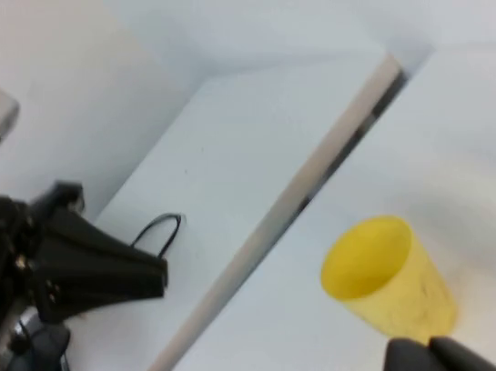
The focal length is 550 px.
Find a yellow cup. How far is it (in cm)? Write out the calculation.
Location: (379, 272)
Endpoints: (353, 311), (430, 260)
Size in the image = sqrt((430 - 353)^2 + (311 - 260)^2) = 92 px
Real size: about 6.7 cm
Depth = focal length * real size / size in the image = 550 * 6.7 / 92 = 40.1 cm
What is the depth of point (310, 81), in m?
0.898
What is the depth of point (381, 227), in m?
0.424
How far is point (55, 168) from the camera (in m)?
1.243
